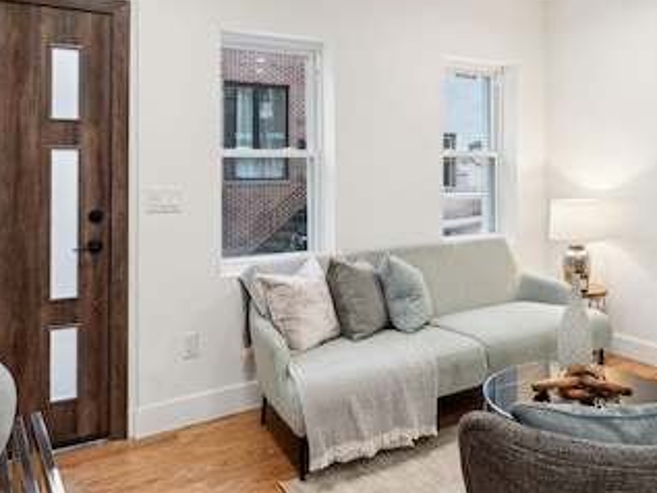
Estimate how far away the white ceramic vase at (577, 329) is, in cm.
257.4
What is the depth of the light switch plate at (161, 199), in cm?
313.7
